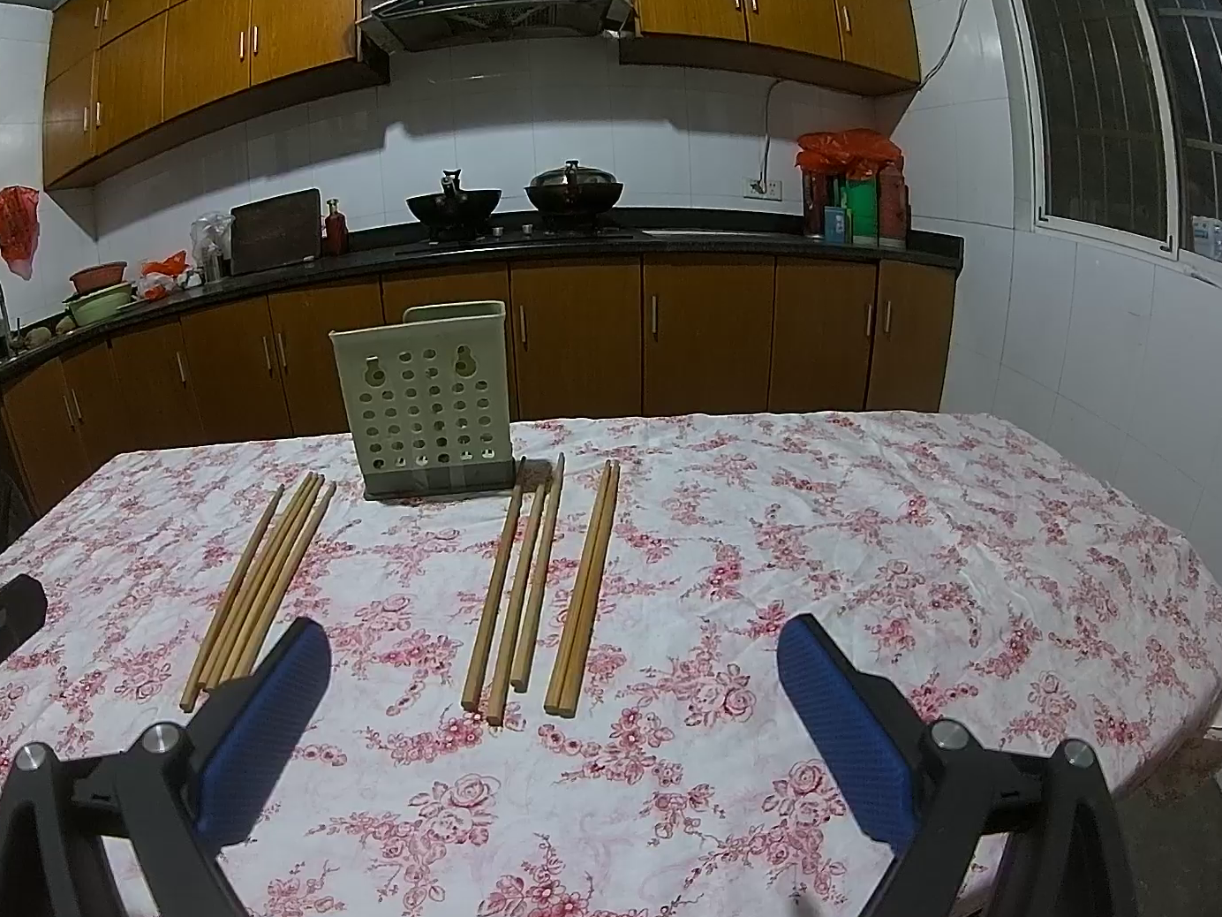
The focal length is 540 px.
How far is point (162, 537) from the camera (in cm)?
38.5
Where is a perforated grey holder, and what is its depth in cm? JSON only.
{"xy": [424, 381], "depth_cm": 39.8}
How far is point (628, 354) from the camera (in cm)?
158.3
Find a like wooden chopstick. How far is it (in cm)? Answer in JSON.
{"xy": [512, 516], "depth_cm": 39.8}
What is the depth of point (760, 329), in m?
1.55
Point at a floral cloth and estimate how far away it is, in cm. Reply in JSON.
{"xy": [664, 852], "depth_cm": 17.2}
